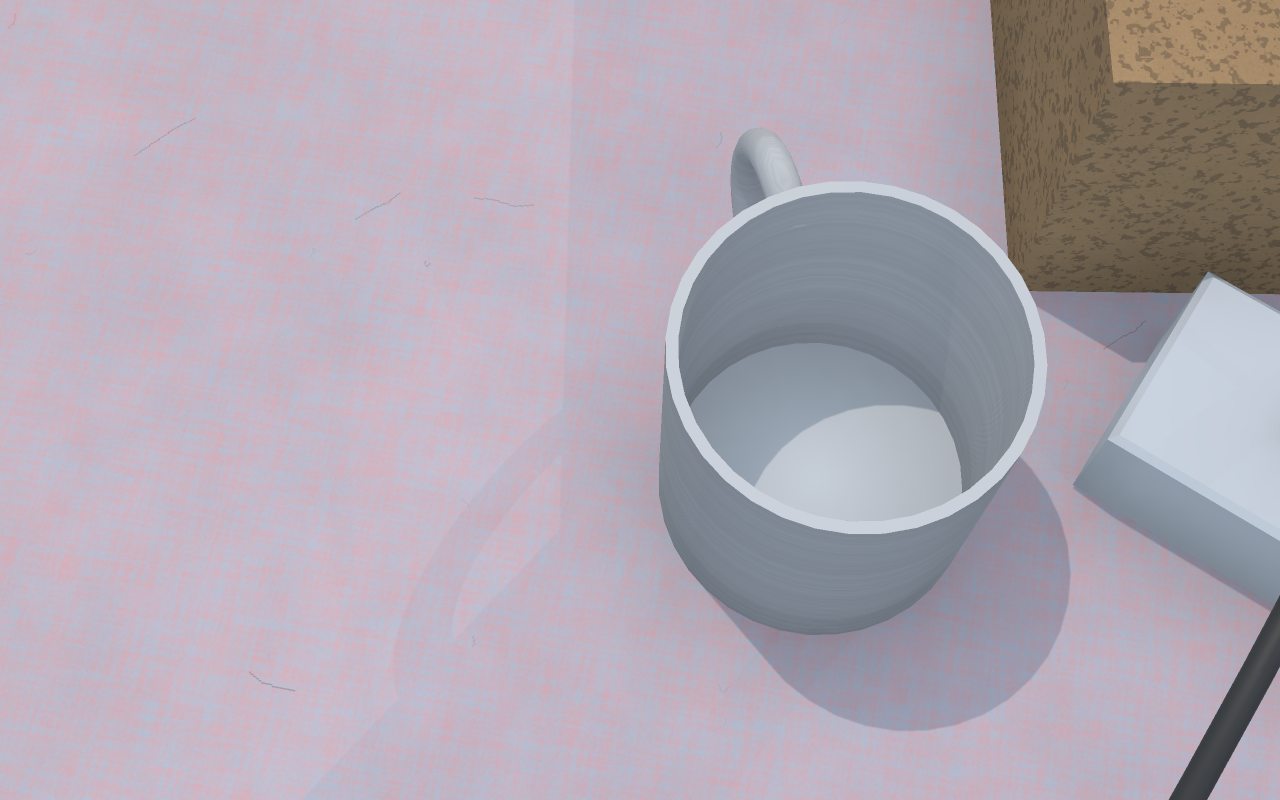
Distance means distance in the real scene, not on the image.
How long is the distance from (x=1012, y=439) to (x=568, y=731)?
150 millimetres

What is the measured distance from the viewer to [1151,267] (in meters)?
0.511

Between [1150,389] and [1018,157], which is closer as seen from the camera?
[1150,389]

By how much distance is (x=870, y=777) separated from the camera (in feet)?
1.563

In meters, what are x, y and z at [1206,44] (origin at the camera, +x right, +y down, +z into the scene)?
(0.180, -0.113, 0.555)

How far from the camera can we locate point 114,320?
523mm

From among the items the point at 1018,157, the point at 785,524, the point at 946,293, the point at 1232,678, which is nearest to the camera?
the point at 785,524

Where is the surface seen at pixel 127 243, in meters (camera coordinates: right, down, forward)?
(-0.156, -0.047, 0.532)

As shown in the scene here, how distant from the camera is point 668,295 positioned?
527 millimetres

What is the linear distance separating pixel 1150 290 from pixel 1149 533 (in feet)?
0.249

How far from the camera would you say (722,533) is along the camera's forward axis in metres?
0.437

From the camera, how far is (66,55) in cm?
55.5

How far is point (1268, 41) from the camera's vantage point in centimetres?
55.6

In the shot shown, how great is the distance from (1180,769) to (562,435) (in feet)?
0.641

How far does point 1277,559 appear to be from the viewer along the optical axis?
0.467 metres

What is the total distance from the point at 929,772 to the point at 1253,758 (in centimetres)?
8.9

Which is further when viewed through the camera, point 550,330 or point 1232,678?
point 550,330
